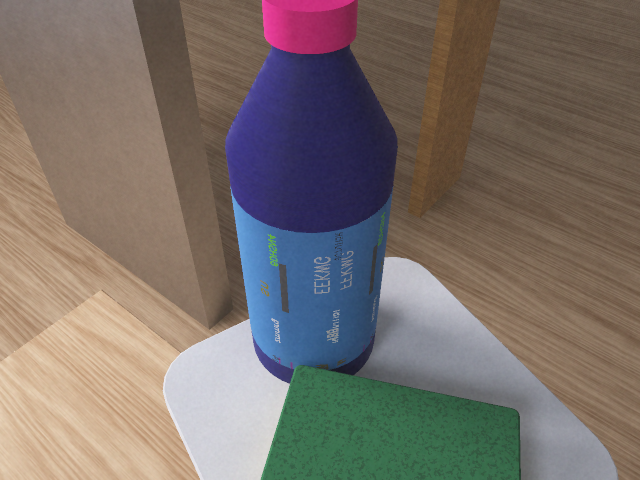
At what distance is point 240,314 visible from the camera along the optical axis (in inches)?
63.61

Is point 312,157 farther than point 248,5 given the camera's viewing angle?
No

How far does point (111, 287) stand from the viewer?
168.7 cm

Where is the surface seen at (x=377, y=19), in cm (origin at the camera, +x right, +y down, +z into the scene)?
(31.2, -119.5, 302.6)

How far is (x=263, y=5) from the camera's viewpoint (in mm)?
170

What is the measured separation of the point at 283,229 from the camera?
20.1 cm

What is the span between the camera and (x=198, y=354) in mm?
290

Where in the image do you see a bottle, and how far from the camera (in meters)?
(311,192), 0.188 meters

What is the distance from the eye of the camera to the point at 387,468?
223mm

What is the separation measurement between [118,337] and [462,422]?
0.48 metres

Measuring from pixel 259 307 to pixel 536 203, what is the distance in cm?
189.3

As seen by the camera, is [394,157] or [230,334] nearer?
[394,157]

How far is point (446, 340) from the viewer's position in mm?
296

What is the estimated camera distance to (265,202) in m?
0.20

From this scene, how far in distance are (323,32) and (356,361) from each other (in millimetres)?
163

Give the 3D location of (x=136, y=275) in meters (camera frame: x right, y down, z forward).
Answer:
(-0.562, 0.109, 1.711)

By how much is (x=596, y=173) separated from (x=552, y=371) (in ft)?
3.08
